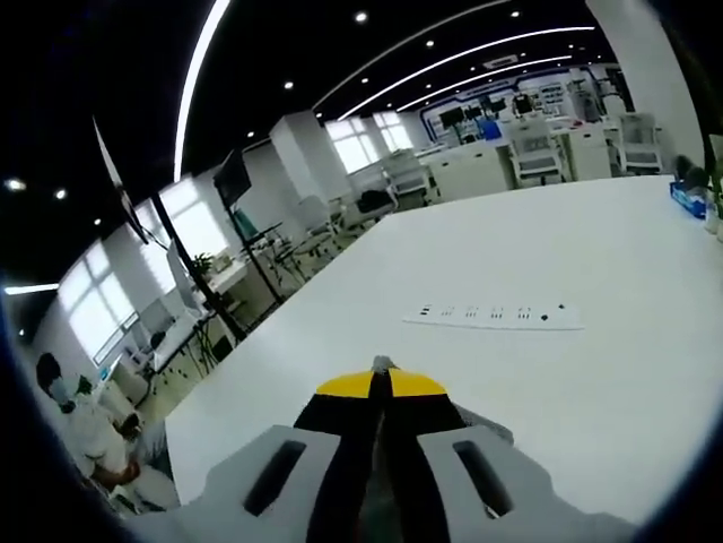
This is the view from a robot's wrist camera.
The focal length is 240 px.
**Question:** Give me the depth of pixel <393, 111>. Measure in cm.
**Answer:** Depth: 566.8 cm.

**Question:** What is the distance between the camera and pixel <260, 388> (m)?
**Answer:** Depth: 0.391 m.

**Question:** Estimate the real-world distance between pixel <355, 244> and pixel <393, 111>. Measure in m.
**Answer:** Around 6.321 m, point to point.

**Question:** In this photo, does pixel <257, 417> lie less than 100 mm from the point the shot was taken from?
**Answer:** No.

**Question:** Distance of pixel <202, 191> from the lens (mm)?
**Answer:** Roughly 3804 mm.

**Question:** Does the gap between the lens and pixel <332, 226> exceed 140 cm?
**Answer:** Yes.

